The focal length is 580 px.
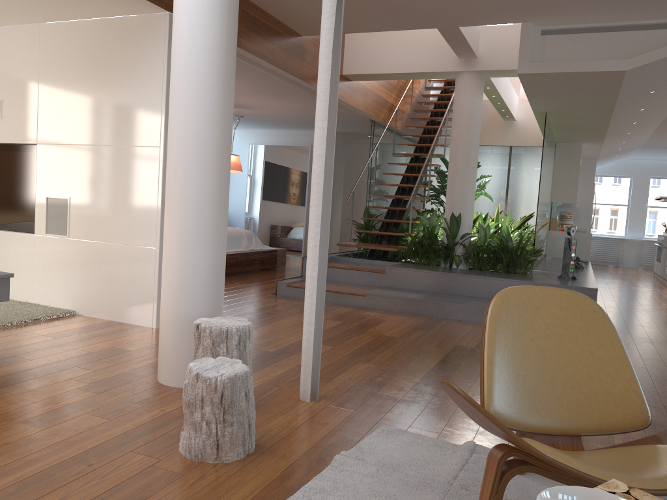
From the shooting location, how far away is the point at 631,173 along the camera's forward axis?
1365cm

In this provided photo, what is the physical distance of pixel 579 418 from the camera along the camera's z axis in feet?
6.22

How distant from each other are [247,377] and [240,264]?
18.2ft

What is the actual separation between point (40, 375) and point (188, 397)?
4.29ft

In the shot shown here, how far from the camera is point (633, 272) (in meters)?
12.2

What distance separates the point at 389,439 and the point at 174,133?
179 centimetres

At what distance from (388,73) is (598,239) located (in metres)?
9.43

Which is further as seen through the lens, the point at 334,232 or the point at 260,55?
the point at 334,232

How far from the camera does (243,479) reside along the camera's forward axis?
2037 millimetres

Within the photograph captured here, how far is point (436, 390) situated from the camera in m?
3.21

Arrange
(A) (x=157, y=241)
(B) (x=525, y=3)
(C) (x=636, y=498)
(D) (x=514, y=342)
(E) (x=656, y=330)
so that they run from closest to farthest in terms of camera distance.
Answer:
(C) (x=636, y=498), (D) (x=514, y=342), (A) (x=157, y=241), (B) (x=525, y=3), (E) (x=656, y=330)

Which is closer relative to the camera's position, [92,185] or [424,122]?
[92,185]

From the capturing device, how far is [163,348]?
3000 millimetres

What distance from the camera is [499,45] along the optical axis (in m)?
6.27

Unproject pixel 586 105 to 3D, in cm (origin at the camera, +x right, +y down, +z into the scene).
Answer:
(278, -159, 634)

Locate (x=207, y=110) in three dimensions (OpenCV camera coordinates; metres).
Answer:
(-0.63, -0.70, 2.88)

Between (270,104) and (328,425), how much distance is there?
627 centimetres

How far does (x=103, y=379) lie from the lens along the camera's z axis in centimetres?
302

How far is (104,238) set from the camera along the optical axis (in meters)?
4.41

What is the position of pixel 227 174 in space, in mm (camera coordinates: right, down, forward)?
(-555, -395, 3008)

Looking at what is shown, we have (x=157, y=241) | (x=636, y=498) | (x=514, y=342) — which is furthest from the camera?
(x=157, y=241)

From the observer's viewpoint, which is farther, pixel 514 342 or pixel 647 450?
pixel 514 342

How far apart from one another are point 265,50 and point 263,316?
243 cm
